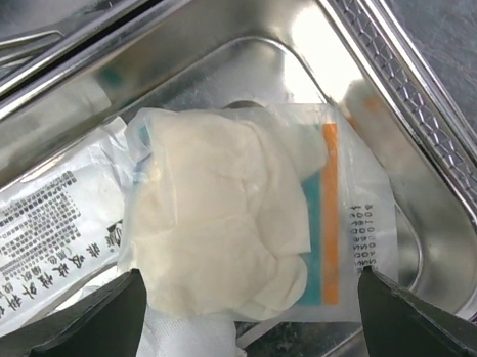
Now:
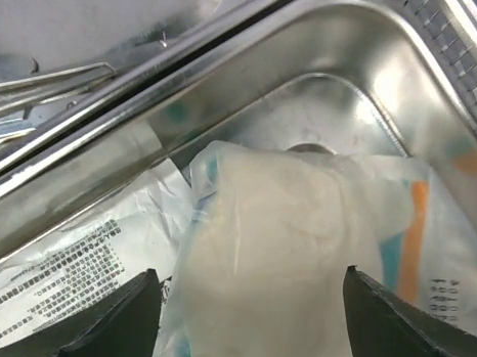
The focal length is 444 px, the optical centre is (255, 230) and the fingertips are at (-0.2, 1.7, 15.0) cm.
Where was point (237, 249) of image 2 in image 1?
[175, 199]
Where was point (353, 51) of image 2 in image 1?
[277, 16]
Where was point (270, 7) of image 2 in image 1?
out of view
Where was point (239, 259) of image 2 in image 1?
[177, 207]
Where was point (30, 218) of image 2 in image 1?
out of view
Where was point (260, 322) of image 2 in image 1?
[202, 261]
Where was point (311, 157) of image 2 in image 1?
[233, 112]
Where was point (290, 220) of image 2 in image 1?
[217, 169]
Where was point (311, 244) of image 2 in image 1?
[238, 188]
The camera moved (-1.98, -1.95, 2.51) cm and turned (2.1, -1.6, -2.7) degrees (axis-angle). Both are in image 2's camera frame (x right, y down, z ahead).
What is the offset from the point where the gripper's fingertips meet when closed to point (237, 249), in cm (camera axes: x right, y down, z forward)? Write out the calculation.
Match in image 1: (175, 199)
Lens distortion: small
Without the rotation = (175, 199) rotated by (-2.1, 1.6, 2.7) degrees = (189, 212)
Disparity in x = 189 - 237 = -48 px
Pixels from centre = 189 - 255 = -66 px
Depth = (focal length * move right - pixels from centre * move ahead) / disparity = (444 * (-1.98) - (-66) * 2.51) / (-48) = (-879.12 - (-165.66)) / (-48) = -713.46 / (-48) = 14.9 cm
Right of the camera = (x - centre x) * depth / focal length = (237 - 255) * 14.9 / 444 = -0.6 cm
Down from the camera = (y - centre y) * depth / focal length = (249 - 230) * 14.9 / 444 = 0.6 cm
Offset = (right, down, depth) - fingertips = (-0.6, 0.6, 14.9) - (-0.2, 1.7, 15.0) = (-0.4, -1.1, -0.1) cm
Between the fingers? maybe
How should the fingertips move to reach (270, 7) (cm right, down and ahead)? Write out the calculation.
Match in image 1: out of view, so can't triangulate
Estimated depth: about 13.7 cm
Right of the camera = (x - centre x) * depth / focal length = (270 - 255) * 13.7 / 444 = 0.5 cm
Down from the camera = (y - centre y) * depth / focal length = (7 - 230) * 13.7 / 444 = -6.9 cm
Offset = (right, down, depth) - fingertips = (0.5, -6.9, 13.7) - (-0.2, 1.7, 15.0) = (0.7, -8.6, -1.3) cm
Between the fingers? no
